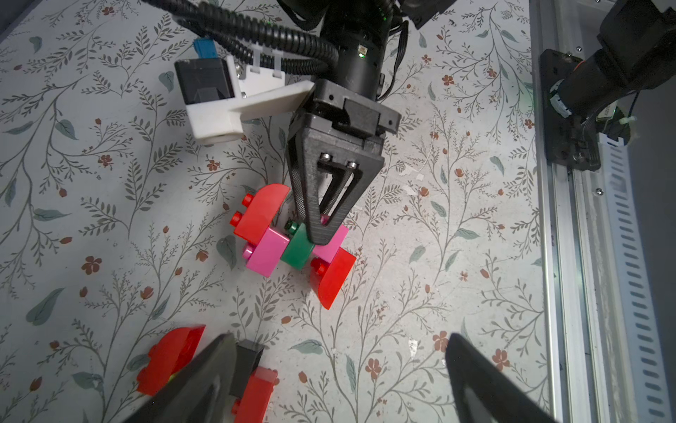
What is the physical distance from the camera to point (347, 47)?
0.570ft

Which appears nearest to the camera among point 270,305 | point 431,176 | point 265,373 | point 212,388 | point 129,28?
point 212,388

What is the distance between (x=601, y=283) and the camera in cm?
27.4

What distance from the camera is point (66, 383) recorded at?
0.20 metres

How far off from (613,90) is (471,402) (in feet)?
1.40

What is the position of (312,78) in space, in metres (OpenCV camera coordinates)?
(-0.019, -0.096, 0.183)

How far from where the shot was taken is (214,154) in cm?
27.5

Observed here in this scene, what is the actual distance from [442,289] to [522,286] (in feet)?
0.32

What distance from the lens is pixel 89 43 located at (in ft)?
1.00

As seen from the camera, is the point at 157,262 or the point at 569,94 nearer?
the point at 157,262

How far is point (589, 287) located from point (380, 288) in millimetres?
249

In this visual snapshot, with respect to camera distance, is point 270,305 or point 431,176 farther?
point 431,176

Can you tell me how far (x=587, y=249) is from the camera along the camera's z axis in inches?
11.31

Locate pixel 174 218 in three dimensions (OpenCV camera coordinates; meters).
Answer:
(-0.172, 0.007, 0.249)

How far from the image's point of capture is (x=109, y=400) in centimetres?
19.7

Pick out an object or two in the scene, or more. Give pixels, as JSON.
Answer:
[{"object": "red-pink-green chain", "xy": [268, 250]}]

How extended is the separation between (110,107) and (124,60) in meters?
0.07

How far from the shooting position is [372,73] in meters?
0.18
